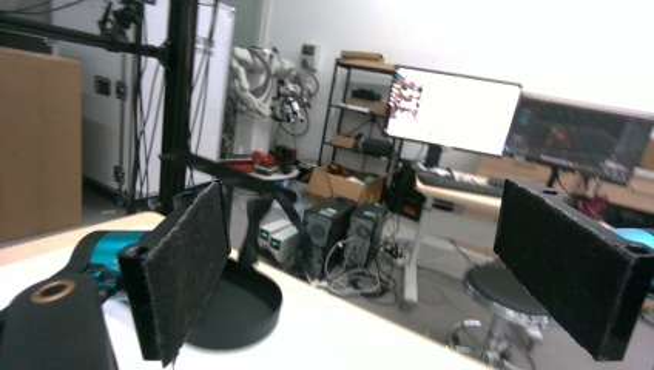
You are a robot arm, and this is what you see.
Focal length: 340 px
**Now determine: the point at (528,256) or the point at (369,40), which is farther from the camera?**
the point at (369,40)

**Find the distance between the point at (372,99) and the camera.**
about 3.34 m

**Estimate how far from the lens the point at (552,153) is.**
about 1.65 m

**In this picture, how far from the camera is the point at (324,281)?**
about 1.80 m

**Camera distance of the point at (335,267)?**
about 1.92 m

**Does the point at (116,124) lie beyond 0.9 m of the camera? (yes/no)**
yes

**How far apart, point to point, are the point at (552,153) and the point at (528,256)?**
about 1.90 m

